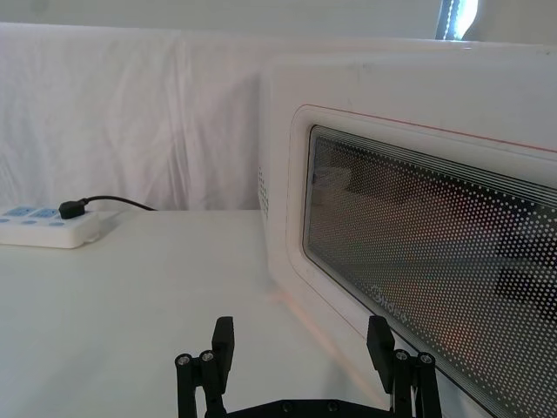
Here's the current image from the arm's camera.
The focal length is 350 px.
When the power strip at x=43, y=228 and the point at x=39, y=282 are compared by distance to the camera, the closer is the point at x=39, y=282.
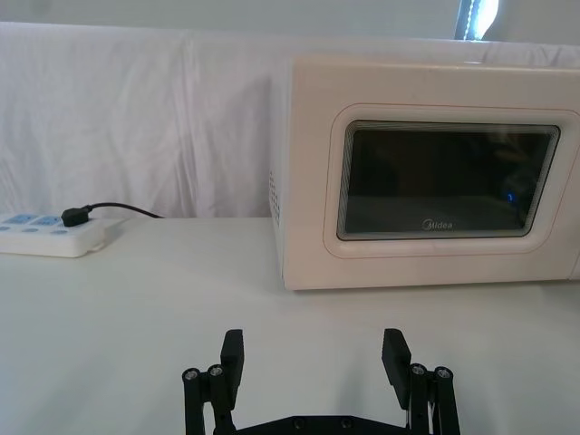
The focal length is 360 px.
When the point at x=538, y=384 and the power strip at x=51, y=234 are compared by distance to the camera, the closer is the point at x=538, y=384.
